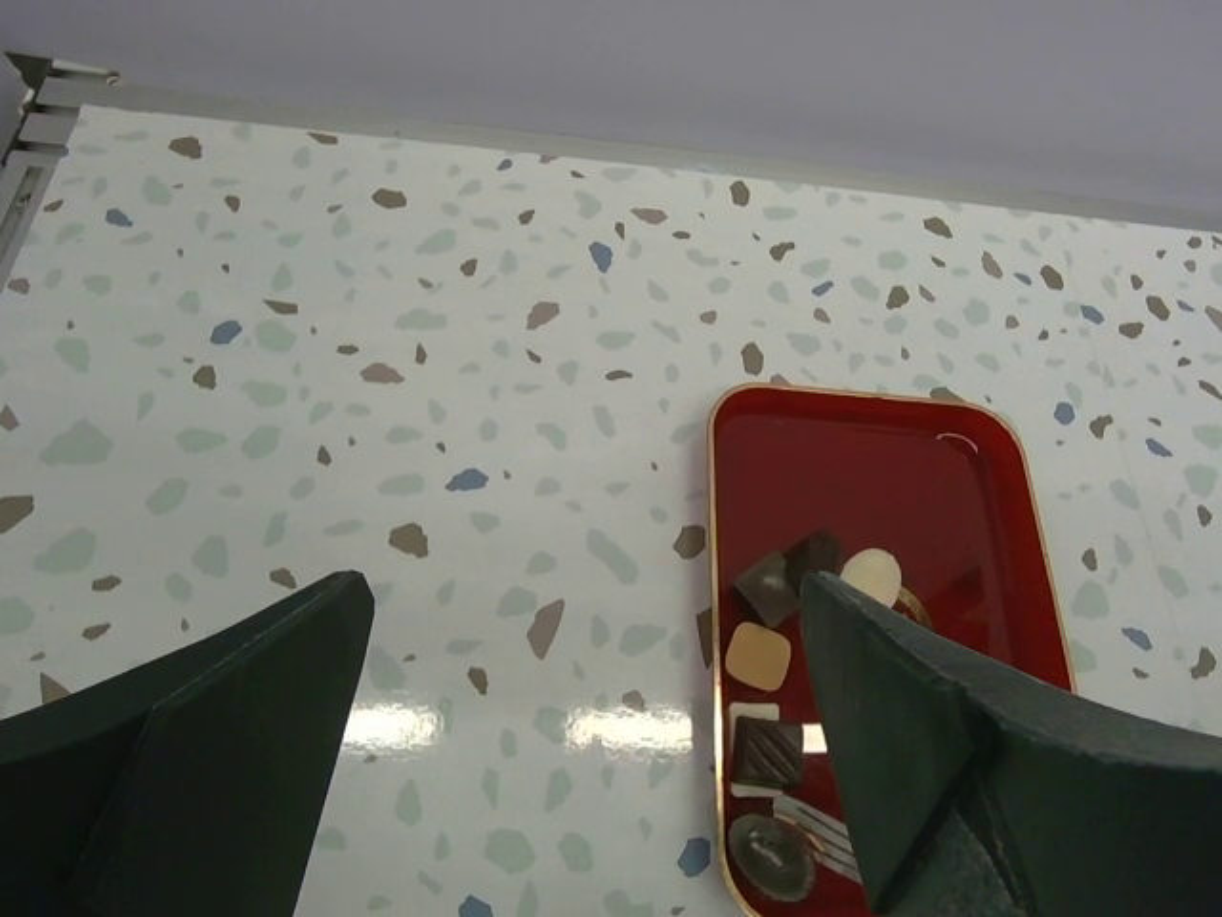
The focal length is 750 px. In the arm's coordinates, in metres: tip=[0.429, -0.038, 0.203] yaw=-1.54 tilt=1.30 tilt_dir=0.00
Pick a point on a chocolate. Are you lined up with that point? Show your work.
Chocolate: pixel (766, 744)
Where the gripper would land, going straight down: (547, 718)
Error right in the image ≈ 0.088 m
Error up in the image ≈ -0.013 m
Image right, in the arm's axes = (cos(yaw), sin(yaw)) = (cos(-1.54), sin(-1.54)) = (0.031, -1.000)
Image up, in the arm's axes = (-sin(yaw), cos(yaw)) = (1.000, 0.031)
Move = error right · image right + error up · image up = 0.088 · (0.031, -1.000) + (-0.013) · (1.000, 0.031) = (-0.010, -0.088) m
New position = tip + move = (0.429, -0.038) + (-0.010, -0.088) = (0.419, -0.126) m
Length of the move = √((-0.010)² + (-0.088)²) = 0.089 m
Lined up (within 0.02 m)? 0.089 ≥ 0.02, so no
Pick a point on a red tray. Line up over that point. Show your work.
Red tray: pixel (919, 478)
Where the gripper would land, going straight down: (547, 718)
Error right in the image ≈ 0.190 m
Error up in the image ≈ 0.122 m
Image right, in the arm's axes = (cos(yaw), sin(yaw)) = (cos(-1.54), sin(-1.54)) = (0.031, -1.000)
Image up, in the arm's axes = (-sin(yaw), cos(yaw)) = (1.000, 0.031)
Move = error right · image right + error up · image up = 0.190 · (0.031, -1.000) + 0.122 · (1.000, 0.031) = (0.128, -0.186) m
New position = tip + move = (0.429, -0.038) + (0.128, -0.186) = (0.557, -0.224) m
Length of the move = √(0.128² + (-0.186)²) = 0.226 m
Lined up already (within 0.02 m)? 0.226 ≥ 0.02, so no
